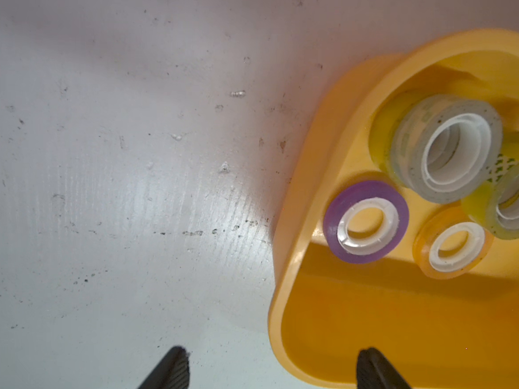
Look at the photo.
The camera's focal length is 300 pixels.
Operator: find the forward offset of the purple roll near (368, 195) from the fingertips along the gripper's pointing direction
Roughly is fine.
Robot: 10cm
Operator: find the forward offset of the yellow-orange roll near (442, 265) from the fingertips along the gripper's pointing direction
Roughly is fine.
Robot: 11cm
Operator: how much do we shift the wrist sideways to center the fingers on the yellow-orange roll near (442, 265)
Roughly is fine.
Robot: 12cm to the right
Operator: Is the purple roll near (368, 195) sitting left or right of the fingertips?
Robot: Right
